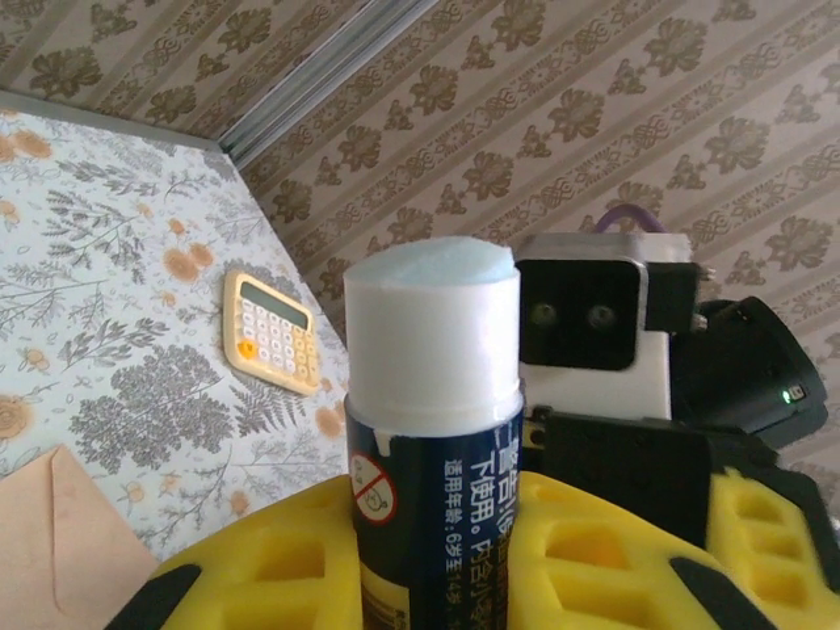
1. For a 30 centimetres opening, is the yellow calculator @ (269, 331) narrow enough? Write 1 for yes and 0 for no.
1
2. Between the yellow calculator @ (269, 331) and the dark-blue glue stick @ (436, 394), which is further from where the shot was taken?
the yellow calculator
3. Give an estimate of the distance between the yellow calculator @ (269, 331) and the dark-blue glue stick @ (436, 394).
53 centimetres
